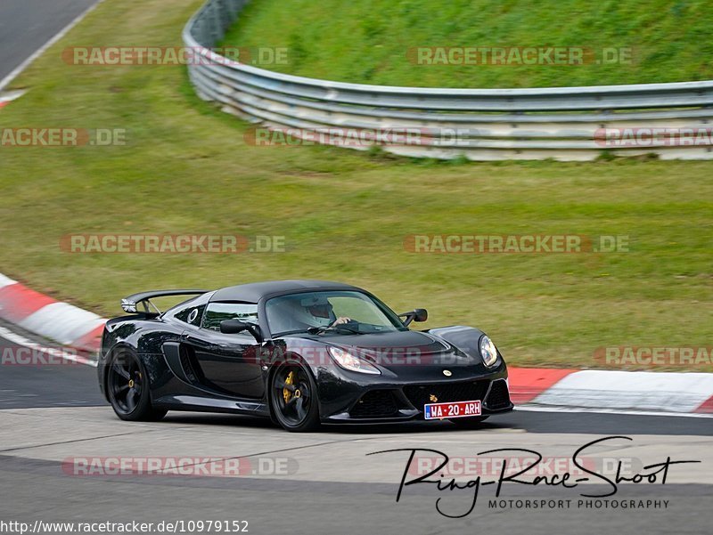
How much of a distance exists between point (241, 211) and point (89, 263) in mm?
3751

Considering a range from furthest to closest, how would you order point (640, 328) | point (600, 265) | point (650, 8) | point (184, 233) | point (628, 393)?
point (650, 8) > point (184, 233) > point (600, 265) > point (640, 328) > point (628, 393)

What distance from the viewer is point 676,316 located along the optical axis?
24.0 m

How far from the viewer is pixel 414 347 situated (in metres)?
17.5

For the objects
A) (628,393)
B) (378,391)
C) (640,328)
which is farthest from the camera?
(640,328)

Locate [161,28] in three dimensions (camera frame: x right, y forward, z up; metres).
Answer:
(-5.34, 64.75, 6.58)

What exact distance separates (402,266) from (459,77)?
45.4ft

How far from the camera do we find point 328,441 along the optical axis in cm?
1622

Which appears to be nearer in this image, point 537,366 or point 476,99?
point 537,366

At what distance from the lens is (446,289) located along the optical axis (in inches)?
1109

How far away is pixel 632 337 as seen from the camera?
2302 cm

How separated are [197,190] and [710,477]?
27915 millimetres

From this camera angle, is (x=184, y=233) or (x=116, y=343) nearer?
(x=116, y=343)

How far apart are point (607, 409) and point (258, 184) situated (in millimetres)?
20890

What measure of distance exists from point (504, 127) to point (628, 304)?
43.2 ft

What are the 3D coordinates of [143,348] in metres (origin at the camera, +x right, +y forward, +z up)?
(-1.81, 19.97, -0.69)

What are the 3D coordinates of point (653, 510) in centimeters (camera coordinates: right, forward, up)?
(144, 1139, -117)

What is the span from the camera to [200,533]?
37.1 feet

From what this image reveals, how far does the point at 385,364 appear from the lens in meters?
17.0

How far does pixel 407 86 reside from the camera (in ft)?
145

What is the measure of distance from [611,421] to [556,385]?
2760mm

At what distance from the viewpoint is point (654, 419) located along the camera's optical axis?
708 inches

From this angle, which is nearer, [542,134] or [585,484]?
[585,484]
